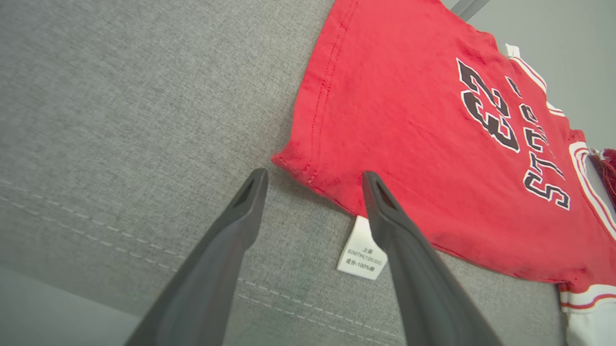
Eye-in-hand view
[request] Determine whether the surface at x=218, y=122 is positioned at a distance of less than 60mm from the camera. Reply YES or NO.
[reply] NO.
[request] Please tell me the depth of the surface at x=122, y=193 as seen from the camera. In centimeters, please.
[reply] 9.3cm.
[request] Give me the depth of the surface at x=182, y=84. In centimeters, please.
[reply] 11.1cm.
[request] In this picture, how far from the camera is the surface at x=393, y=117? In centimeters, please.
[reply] 16.2cm.
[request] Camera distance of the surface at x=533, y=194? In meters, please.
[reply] 0.204m.
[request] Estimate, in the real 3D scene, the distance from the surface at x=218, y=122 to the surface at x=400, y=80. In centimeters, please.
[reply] 14.0cm.
